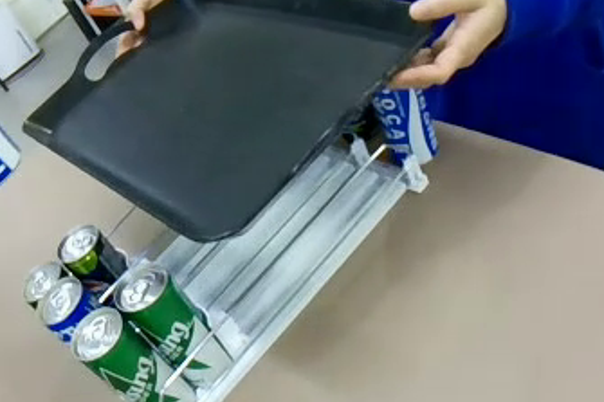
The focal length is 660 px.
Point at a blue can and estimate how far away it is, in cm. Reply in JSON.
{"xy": [404, 112], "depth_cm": 65.4}
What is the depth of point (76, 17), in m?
3.39
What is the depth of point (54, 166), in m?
1.02
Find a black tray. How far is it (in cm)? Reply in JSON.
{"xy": [247, 76], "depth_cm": 59.8}
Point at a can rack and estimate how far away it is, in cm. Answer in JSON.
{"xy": [256, 278], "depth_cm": 68.5}
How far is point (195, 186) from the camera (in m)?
0.53
